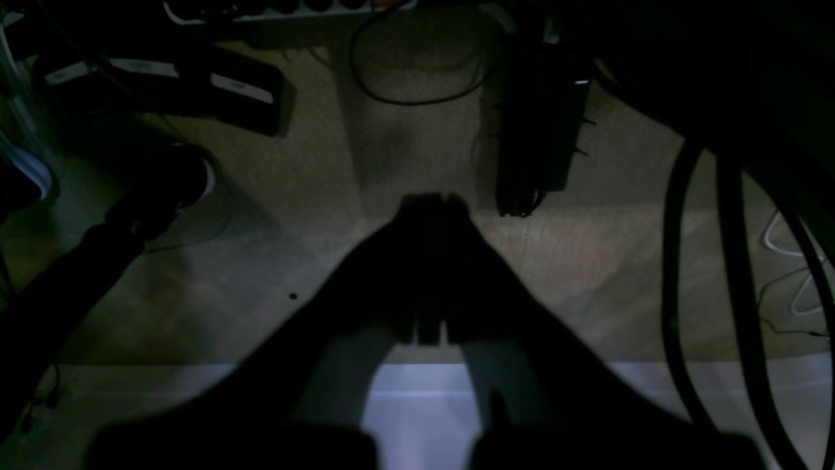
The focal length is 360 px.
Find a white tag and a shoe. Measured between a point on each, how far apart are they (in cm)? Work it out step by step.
White tag: pixel (222, 82), depth ~ 55.6 cm
Shoe: pixel (178, 181), depth ~ 65.8 cm
Difference in the image plane ~ 19.8 cm
Depth difference = 65.8 - 55.6 = 10.2 cm
Total distance = sqrt(difference in the image plane**2 + depth difference**2) = sqrt(19.8**2 + 10.2**2) = 22.3 cm
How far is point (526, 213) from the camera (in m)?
0.733
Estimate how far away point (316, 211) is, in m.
0.792
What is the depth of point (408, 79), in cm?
58.8
